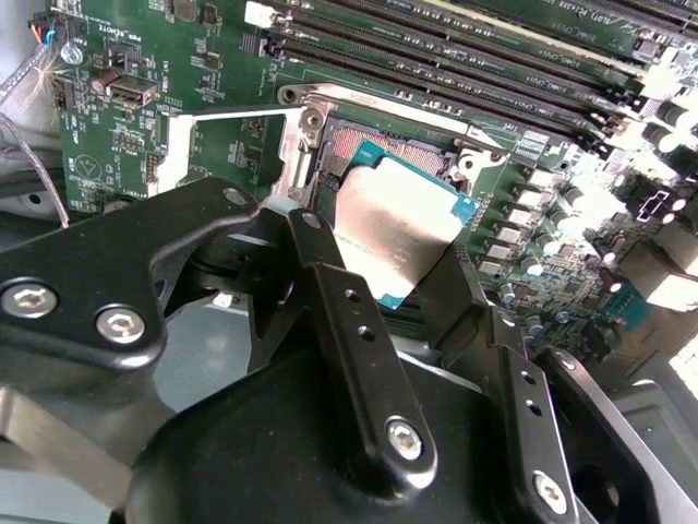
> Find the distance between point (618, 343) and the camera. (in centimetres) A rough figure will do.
around 23 cm
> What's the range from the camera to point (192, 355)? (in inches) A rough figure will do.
around 8 in
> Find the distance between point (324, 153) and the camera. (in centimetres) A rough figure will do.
around 19 cm
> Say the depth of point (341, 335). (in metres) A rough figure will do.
around 0.08 m
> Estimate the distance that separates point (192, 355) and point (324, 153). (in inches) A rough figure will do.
around 5 in
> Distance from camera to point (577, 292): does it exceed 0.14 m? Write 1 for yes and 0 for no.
1
